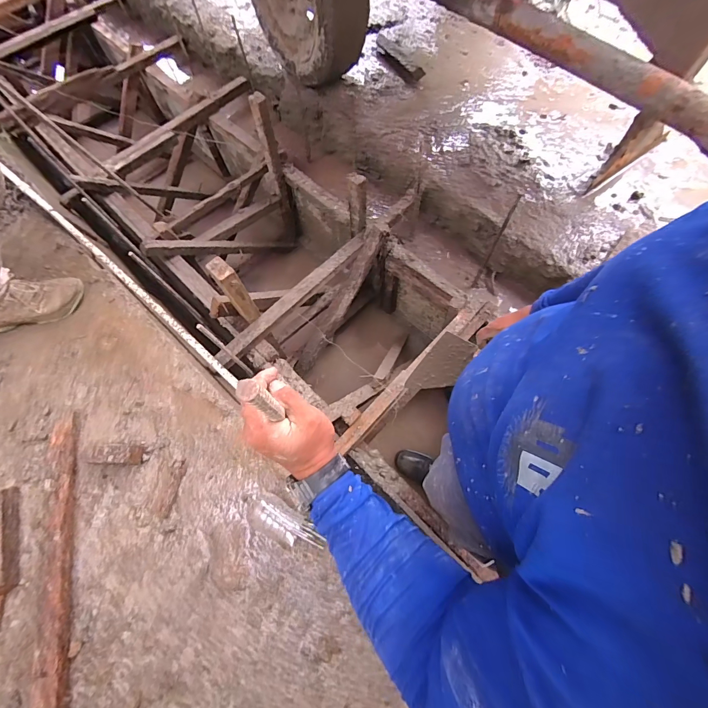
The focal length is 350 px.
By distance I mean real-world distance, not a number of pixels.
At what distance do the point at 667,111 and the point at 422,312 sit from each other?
33.60 inches

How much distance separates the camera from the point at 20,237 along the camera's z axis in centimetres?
116.4

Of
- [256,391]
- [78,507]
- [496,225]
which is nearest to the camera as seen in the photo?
[256,391]

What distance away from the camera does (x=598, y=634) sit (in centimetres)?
15.7

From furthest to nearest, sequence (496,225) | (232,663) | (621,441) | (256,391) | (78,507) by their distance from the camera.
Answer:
1. (496,225)
2. (78,507)
3. (232,663)
4. (256,391)
5. (621,441)

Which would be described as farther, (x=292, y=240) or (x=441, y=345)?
(x=292, y=240)

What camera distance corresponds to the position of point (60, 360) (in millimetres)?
967

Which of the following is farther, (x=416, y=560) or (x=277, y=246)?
(x=277, y=246)

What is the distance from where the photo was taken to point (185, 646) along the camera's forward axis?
71.8 centimetres

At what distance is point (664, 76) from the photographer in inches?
32.76

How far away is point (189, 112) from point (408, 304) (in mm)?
1218

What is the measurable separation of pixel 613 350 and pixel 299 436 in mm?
276

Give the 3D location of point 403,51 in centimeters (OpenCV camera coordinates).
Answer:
(20.4, -125.0, 142.9)

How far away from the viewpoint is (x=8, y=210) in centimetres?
115.4

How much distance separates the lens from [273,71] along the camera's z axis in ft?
4.82

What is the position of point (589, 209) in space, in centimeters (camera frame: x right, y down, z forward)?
(77.2, -47.3, 113.3)

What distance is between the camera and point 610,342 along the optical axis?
0.23 m

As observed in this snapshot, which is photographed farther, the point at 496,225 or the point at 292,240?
the point at 292,240

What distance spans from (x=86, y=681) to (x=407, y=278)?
1.29 meters

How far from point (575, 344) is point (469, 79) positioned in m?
1.62

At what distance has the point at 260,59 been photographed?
58.71 inches

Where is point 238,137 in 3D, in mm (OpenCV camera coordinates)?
(-479, -900, 1437)

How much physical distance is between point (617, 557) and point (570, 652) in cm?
5.1
